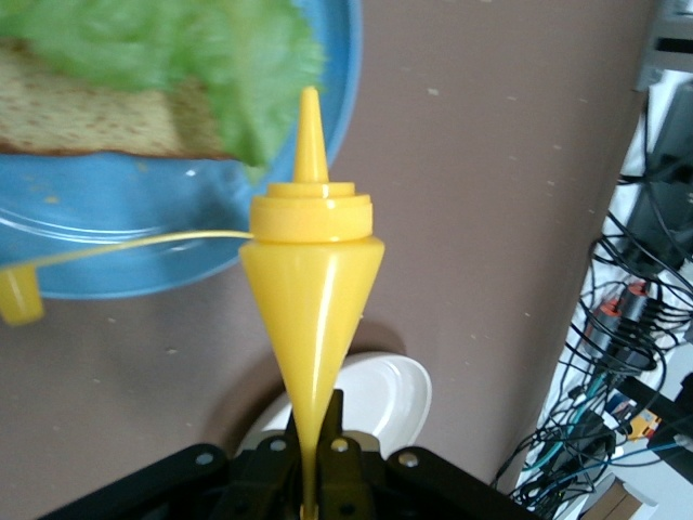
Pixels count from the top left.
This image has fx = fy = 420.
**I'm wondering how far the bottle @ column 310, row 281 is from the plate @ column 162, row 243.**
approximately 118 mm

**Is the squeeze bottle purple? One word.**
Yellow

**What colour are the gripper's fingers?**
Black

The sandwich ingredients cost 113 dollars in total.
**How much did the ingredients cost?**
113 dollars

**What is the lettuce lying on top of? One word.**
Bread

